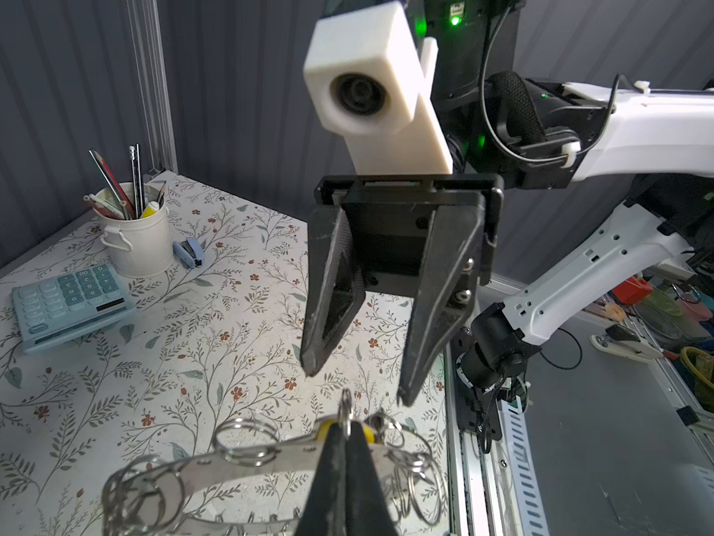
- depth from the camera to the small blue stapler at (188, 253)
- In this image, the depth of the small blue stapler at (188, 253) is roughly 530 mm.
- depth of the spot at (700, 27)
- The camera depth at the spot at (700, 27) is 470 mm.
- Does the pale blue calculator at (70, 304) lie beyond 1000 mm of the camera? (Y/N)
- N
